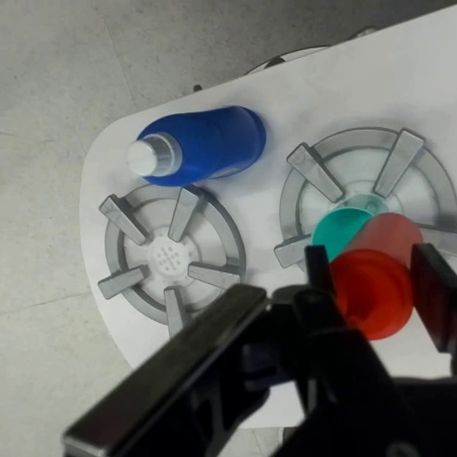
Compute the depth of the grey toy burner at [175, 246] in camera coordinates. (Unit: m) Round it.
Roughly 0.39 m.

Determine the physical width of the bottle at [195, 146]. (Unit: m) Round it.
It's about 0.04 m across.

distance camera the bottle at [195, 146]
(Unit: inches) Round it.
I'd say 11 in.

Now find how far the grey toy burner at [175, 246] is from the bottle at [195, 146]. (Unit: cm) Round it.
14 cm

